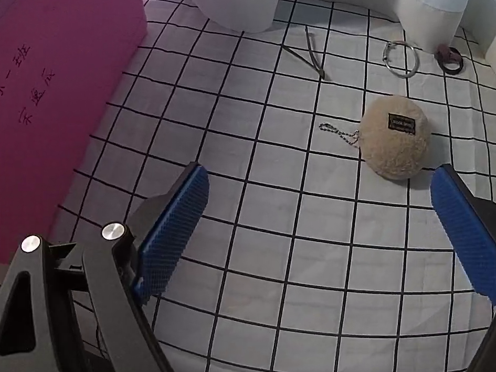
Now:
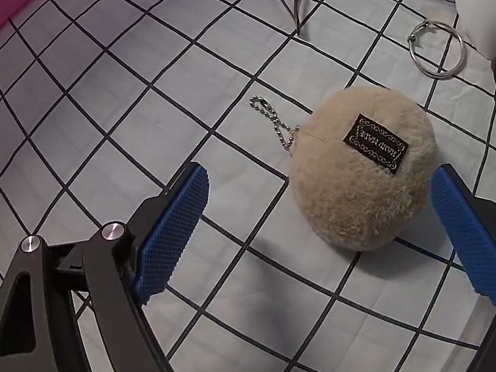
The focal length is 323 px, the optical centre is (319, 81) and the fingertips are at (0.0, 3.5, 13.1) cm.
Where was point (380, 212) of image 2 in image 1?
[415, 153]
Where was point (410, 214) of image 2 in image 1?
[427, 150]
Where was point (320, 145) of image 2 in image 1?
[378, 133]
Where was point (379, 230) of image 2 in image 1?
[417, 162]
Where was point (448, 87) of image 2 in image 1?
[415, 80]
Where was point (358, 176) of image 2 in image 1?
[401, 140]
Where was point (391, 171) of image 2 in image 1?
[413, 133]
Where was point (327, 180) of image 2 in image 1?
[389, 147]
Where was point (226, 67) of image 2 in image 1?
[295, 113]
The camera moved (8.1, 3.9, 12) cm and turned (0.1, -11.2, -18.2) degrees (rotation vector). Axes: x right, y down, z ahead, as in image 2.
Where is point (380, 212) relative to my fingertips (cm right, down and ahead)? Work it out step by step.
Match in image 1: (415, 153)
Lens distortion: noticeable, but triangulation still works here
Corrected for the turn = (415, 153) rotated by (-0.1, 11.2, 18.2) degrees = (457, 198)
Disparity in x = 457 - 380 = 77 px
Pixels from centre = 457 - 319 = 138 px
Depth = (focal length * move right - pixels from centre * move ahead) / disparity = (323 * 8.1 - 138 * 12) / 77 = (2616.3 - 1656) / 77 = 960.3 / 77 = 12.5 cm
Right of the camera ~ 2.5 cm
Down from the camera ~ 5.5 cm
Offset = (right, down, depth) - fingertips = (2.5, 5.5, 12.5) - (0.0, 3.5, 13.1) = (2.5, 2.0, -0.6) cm
Would closing now pinch that exact spot? maybe
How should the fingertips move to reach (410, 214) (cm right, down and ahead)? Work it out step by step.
Match in image 1: (427, 150)
Lens distortion: noticeable, but triangulation still works here
Corrected for the turn = (427, 150) rotated by (-0.1, 11.2, 18.2) degrees = (471, 200)
Disparity in x = 471 - 410 = 61 px
Pixels from centre = 471 - 319 = 152 px
Depth = (focal length * move right - pixels from centre * move ahead) / disparity = (323 * 8.1 - 152 * 12) / 61 = (2616.3 - 1824) / 61 = 792.3 / 61 = 13.0 cm
Right of the camera ~ 4.0 cm
Down from the camera ~ 6.0 cm
Offset = (right, down, depth) - fingertips = (4.0, 6.0, 13.0) - (0.0, 3.5, 13.1) = (4.0, 2.5, -0.1) cm
Would closing now pinch that exact spot? no
